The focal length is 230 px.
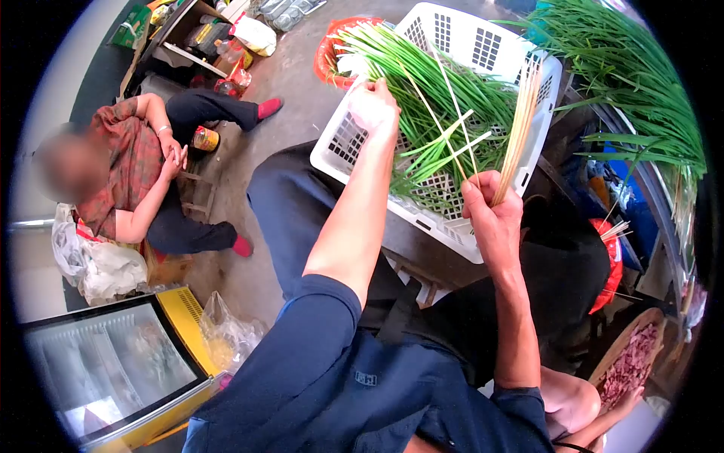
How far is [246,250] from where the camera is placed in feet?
3.030

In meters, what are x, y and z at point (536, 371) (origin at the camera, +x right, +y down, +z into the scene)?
(0.270, 0.213, 0.229)

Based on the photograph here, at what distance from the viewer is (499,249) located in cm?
22.5

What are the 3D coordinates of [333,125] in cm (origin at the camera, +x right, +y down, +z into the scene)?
(-4.9, -19.3, 38.8)

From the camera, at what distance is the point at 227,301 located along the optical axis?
3.533ft

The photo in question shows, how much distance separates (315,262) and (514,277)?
0.778 feet

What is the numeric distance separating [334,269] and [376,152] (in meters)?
0.170

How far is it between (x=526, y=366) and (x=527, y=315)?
9.0 centimetres

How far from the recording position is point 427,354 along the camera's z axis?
0.280 metres

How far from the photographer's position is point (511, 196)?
8.58 inches

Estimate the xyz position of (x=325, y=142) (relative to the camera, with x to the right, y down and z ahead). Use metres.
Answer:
(-0.063, -0.163, 0.394)

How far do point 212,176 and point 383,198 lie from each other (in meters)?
1.050

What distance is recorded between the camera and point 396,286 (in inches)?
16.88

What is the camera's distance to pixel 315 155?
1.290 feet

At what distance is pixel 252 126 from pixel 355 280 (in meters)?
0.969

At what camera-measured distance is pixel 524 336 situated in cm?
22.9

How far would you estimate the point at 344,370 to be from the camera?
0.196m

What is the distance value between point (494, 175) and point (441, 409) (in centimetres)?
27.5
